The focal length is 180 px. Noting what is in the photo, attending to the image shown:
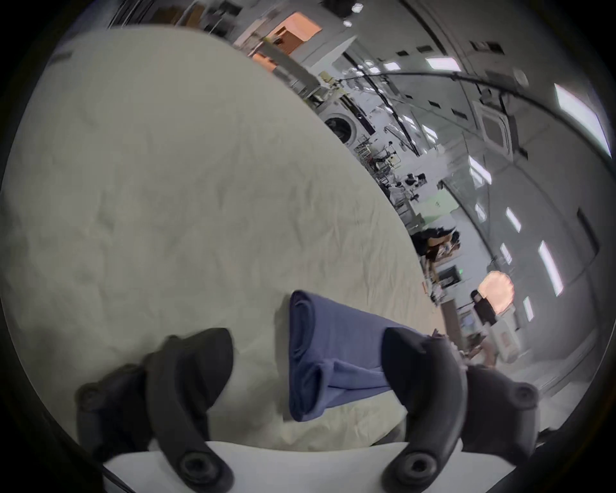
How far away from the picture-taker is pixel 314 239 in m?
0.214

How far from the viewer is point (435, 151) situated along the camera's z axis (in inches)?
210.52

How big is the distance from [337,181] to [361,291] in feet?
0.806

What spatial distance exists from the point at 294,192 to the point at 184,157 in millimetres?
135

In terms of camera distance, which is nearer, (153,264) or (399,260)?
(153,264)

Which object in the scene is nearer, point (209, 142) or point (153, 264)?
point (153, 264)

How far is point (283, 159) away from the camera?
0.236 m

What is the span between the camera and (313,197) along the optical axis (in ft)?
0.844

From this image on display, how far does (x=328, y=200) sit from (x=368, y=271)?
0.141 metres

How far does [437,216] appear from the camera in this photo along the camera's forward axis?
14.955ft

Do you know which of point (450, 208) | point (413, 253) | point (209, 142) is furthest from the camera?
point (450, 208)

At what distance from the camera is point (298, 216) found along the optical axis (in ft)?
0.676

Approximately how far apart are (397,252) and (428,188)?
25.559 ft

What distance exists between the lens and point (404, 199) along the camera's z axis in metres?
5.048

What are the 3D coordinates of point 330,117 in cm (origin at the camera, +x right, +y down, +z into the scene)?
(24.0, -139.3, 163.0)

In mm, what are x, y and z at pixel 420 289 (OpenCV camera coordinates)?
(532, 200, 749)

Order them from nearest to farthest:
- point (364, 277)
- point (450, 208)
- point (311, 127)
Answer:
point (364, 277)
point (311, 127)
point (450, 208)

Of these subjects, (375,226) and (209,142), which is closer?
(209,142)

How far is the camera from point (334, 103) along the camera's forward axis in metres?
1.492

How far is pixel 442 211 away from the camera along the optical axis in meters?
4.500

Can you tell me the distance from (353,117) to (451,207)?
467.0cm

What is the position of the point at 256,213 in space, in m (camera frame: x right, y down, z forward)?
(-0.047, -0.030, 0.157)

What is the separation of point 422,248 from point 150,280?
248.8 centimetres
